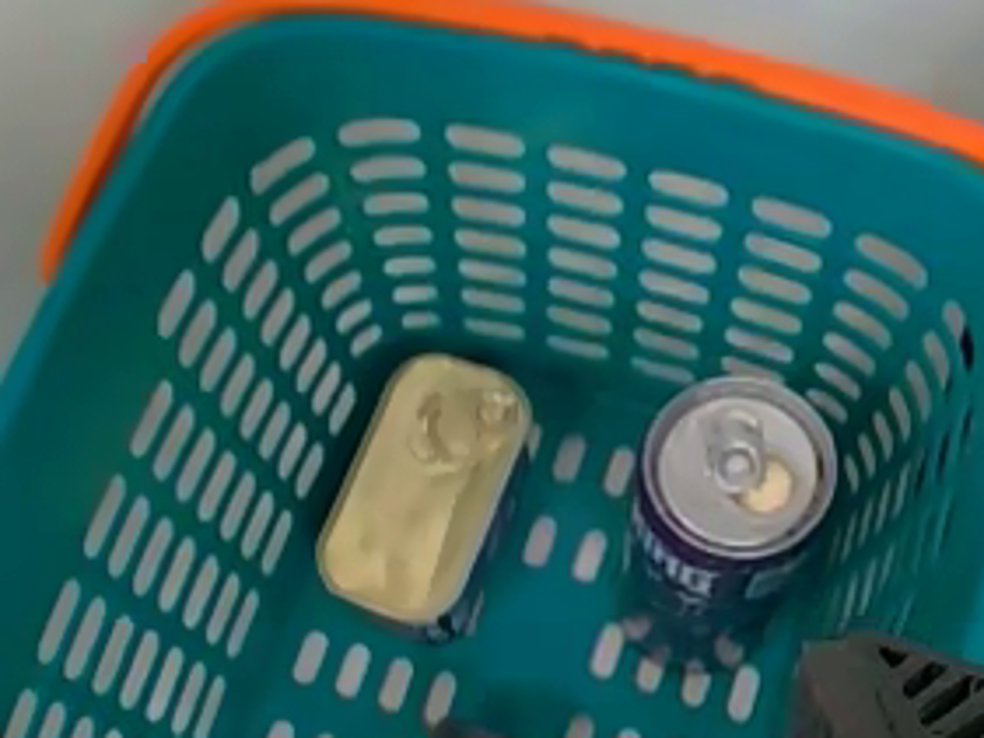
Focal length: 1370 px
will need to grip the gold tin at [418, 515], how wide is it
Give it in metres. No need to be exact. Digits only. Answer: 0.06
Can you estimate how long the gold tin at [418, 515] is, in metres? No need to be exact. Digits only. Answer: 0.10
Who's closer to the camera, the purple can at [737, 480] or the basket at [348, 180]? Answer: purple can
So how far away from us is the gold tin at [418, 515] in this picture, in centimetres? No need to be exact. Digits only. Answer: 50
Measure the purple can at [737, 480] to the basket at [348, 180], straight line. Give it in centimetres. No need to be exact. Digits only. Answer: 18
